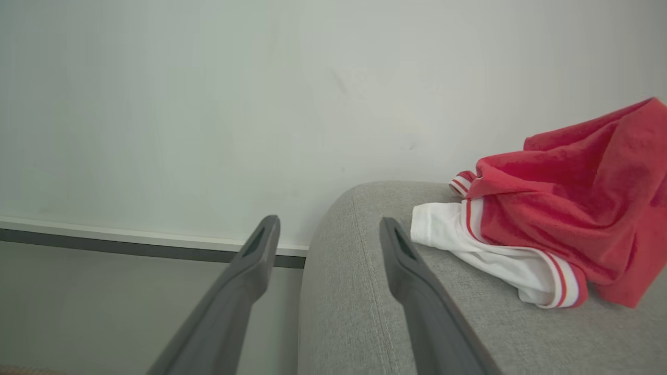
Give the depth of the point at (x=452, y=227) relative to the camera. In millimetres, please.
around 213 millimetres
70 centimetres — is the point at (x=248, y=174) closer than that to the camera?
yes
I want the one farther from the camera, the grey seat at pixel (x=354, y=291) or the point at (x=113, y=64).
the point at (x=113, y=64)
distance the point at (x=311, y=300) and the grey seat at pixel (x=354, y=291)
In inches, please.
around 3.2 inches
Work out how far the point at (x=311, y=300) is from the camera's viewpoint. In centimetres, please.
around 28.1 centimetres
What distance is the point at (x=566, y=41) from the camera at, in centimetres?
around 38.3 centimetres
